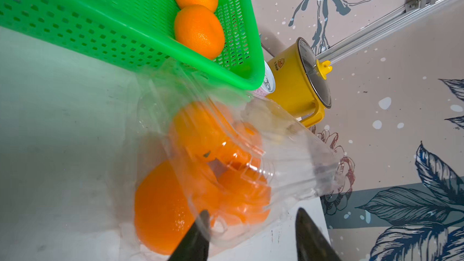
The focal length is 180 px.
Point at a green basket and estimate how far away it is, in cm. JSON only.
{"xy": [96, 4], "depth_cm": 11.8}
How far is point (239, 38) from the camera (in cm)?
29.5
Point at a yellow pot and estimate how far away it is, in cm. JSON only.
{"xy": [302, 93], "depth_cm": 38.8}
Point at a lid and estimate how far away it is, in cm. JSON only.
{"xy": [307, 56], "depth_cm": 40.9}
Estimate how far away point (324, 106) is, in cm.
39.9
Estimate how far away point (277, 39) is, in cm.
60.2
